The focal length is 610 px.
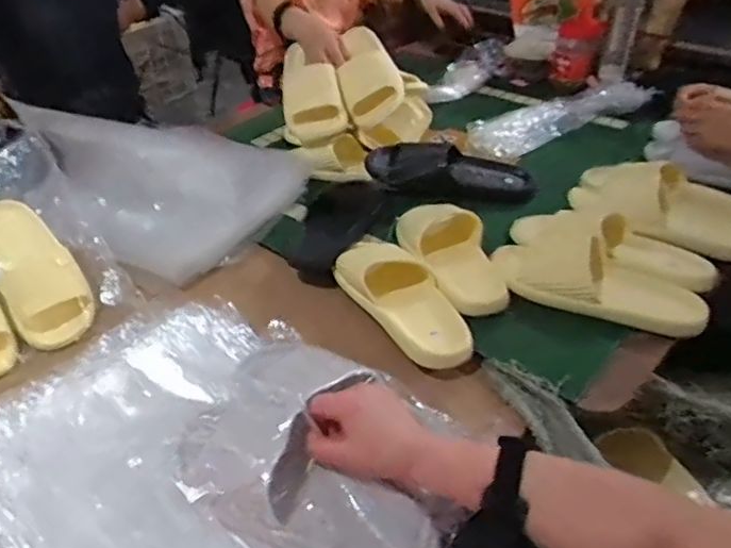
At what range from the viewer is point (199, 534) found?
0.556 meters

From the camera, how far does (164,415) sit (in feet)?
2.166

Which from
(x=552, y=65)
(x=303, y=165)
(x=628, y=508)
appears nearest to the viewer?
(x=628, y=508)

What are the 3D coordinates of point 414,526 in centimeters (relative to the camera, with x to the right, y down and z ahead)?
(4.4, 23.1, 56.2)

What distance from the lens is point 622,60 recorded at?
1515 mm

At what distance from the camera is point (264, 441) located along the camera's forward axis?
57.3 cm

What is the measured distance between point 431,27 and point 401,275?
1.302 metres

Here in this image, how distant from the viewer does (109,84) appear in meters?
1.403

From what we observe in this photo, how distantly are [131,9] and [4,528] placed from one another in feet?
4.335

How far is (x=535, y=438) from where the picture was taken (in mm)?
687

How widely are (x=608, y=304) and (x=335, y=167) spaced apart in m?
0.539

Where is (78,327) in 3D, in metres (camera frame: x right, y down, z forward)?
(-0.388, 0.072, 0.793)

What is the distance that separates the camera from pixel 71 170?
3.279 feet

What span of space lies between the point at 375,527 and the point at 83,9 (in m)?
1.306

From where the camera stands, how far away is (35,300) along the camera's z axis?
774mm

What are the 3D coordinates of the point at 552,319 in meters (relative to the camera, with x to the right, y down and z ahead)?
(0.244, 0.060, 0.818)

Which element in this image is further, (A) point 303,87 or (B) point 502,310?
(A) point 303,87

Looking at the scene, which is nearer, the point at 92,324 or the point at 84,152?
the point at 92,324

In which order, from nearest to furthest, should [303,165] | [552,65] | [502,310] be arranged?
[502,310] < [303,165] < [552,65]

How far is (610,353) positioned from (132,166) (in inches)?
30.66

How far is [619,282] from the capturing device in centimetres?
83.6

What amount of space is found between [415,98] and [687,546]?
3.150 ft

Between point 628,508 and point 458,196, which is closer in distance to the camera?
point 628,508
